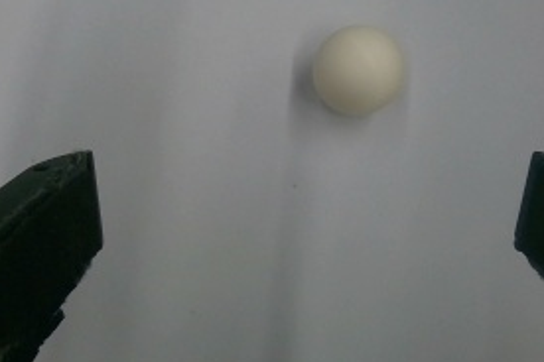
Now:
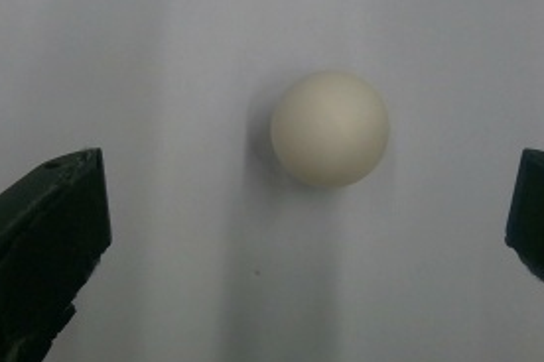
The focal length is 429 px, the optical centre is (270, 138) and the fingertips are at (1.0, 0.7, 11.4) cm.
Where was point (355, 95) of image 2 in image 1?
[380, 41]
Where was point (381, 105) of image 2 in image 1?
[400, 54]
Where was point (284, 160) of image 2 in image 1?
[321, 90]
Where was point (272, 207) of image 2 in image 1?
[310, 133]
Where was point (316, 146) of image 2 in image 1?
[348, 76]
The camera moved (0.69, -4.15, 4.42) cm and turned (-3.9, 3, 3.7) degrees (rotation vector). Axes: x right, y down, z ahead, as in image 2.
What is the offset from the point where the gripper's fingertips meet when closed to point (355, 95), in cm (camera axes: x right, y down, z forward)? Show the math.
Match in image 1: (380, 41)
Lens distortion: small
Corrected for the turn = (380, 41) rotated by (3.9, -3, -3.7) degrees = (351, 5)
Parallax in y = 5 − 95 = -90 px
Pixels from centre = 5 − 138 = -133 px
Depth = (focal length × move down − pixels from centre × move ahead) / parallax = (429 × (-4.15) − (-133) × 4.42) / (-90) = (-1780.35 − (-587.86)) / (-90) = -1192.49 / (-90) = 13.2 cm
Right of the camera = (x − centre x) × depth / focal length = (355 − 270) × 13.2 / 429 = 2.6 cm
Down from the camera = (y − centre y) × depth / focal length = (95 − 138) × 13.2 / 429 = -1.3 cm
Offset = (right, down, depth) − fingertips = (2.6, -1.3, 13.2) − (1.0, 0.7, 11.4) = (1.6, -2.0, 1.8) cm
Would closing now pinch that exact spot? no
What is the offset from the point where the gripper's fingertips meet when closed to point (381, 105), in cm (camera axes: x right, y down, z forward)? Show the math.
Match in image 1: (400, 54)
Lens distortion: small
Corrected for the turn = (400, 54) rotated by (3.9, -3, -3.7) degrees = (371, 17)
Parallax in y = 17 − 105 = -88 px
Pixels from centre = 17 − 138 = -121 px
Depth = (focal length × move down − pixels from centre × move ahead) / parallax = (429 × (-4.15) − (-121) × 4.42) / (-88) = (-1780.35 − (-534.82)) / (-88) = -1245.53 / (-88) = 14.2 cm
Right of the camera = (x − centre x) × depth / focal length = (381 − 270) × 14.2 / 429 = 3.7 cm
Down from the camera = (y − centre y) × depth / focal length = (105 − 138) × 14.2 / 429 = -1.1 cm
Offset = (right, down, depth) − fingertips = (3.7, -1.1, 14.2) − (1.0, 0.7, 11.4) = (2.7, -1.8, 2.8) cm
Would closing now pinch that exact spot? no
